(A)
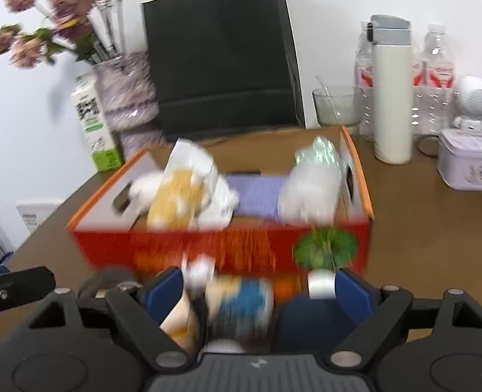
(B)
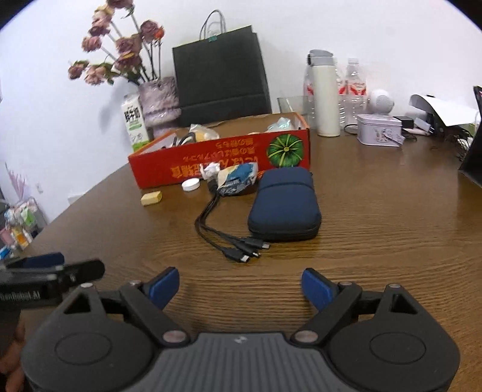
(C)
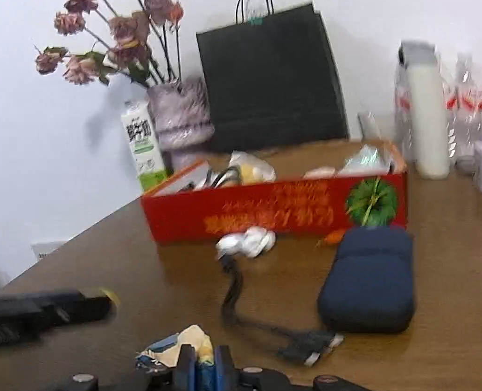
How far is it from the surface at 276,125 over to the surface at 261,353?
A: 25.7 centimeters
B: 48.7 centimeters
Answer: B
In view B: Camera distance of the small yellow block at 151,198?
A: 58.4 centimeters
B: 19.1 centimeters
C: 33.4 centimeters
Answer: C
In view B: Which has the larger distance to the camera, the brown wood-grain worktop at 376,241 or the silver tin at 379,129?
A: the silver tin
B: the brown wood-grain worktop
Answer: A
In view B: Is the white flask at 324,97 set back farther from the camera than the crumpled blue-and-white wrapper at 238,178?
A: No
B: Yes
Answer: B
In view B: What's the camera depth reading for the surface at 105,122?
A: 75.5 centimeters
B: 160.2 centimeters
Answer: A
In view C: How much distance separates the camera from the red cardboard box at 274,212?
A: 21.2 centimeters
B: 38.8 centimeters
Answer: B
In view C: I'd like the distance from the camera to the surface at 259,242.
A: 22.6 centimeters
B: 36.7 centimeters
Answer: B
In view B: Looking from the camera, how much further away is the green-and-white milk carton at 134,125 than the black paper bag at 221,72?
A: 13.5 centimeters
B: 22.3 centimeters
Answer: A
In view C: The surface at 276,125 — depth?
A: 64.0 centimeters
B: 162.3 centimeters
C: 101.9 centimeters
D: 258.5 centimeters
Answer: A
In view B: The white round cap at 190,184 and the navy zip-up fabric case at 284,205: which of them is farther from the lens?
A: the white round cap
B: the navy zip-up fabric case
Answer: A
